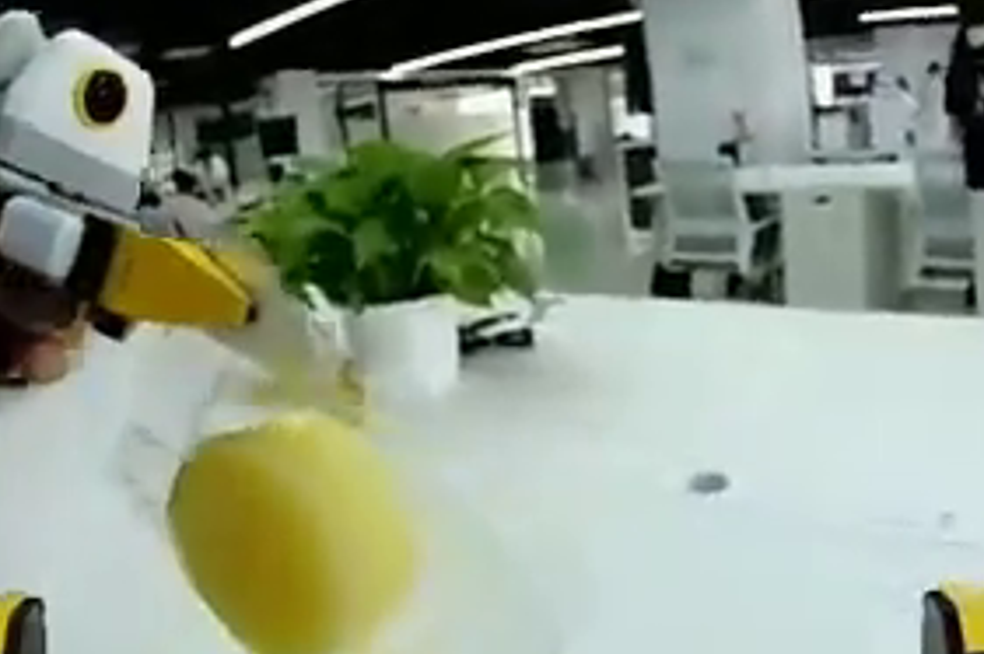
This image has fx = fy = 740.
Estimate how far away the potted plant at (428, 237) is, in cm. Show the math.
Actual size: about 27.0 cm
Endpoints: (341, 307), (511, 171)
Size in pixels = sqrt((511 - 341)^2 + (307 - 171)^2) = 218 px
Depth = focal length * actual size / size in pixels = 740 * 27.0 / 218 = 91.7 cm
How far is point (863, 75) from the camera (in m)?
5.303
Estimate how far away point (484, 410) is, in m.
0.851
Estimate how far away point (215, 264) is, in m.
0.206
